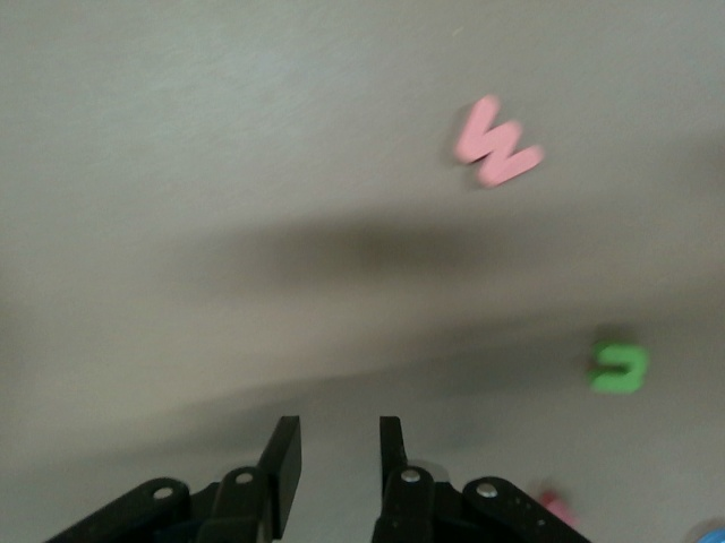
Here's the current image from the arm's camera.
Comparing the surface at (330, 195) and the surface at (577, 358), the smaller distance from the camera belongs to the surface at (330, 195).
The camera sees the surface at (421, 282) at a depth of 8in.
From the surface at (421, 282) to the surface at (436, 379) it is 2in.
